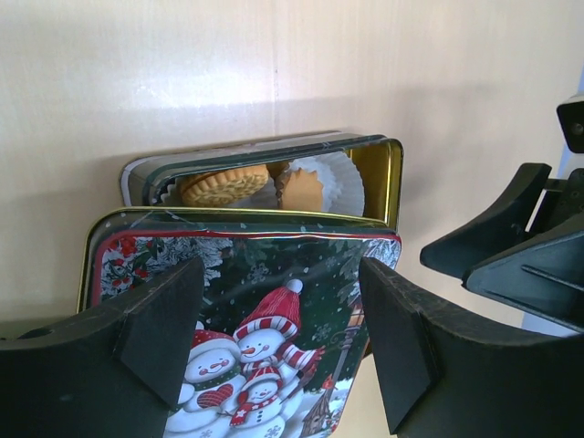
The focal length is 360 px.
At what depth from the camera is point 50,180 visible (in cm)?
16.7

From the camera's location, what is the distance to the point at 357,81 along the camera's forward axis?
10.62 inches

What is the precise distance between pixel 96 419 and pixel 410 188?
1.073 feet

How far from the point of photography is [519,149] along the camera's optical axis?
0.489 m

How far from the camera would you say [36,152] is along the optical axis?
16.1cm

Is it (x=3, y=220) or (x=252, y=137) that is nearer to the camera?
(x=3, y=220)

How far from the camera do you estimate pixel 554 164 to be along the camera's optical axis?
593mm

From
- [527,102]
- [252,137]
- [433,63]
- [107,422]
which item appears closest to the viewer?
[107,422]

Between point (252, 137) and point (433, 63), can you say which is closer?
point (252, 137)

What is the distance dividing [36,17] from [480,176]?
445mm

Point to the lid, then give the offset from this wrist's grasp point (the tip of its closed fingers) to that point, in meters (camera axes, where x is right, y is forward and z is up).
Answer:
(246,301), offset (-0.017, 0.021, -0.021)

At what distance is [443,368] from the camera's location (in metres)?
0.064

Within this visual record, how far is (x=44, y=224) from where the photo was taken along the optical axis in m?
0.170

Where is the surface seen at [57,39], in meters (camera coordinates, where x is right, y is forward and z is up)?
(-0.104, 0.155, 0.081)

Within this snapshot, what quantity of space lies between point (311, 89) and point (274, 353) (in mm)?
173

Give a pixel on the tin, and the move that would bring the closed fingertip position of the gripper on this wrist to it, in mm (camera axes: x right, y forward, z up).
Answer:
(376, 162), offset (63, 101, 59)

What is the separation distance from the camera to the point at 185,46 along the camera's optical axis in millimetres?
188

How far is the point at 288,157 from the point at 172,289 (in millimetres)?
100

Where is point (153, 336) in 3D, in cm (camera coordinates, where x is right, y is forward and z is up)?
(-3.8, 9.6, -3.0)
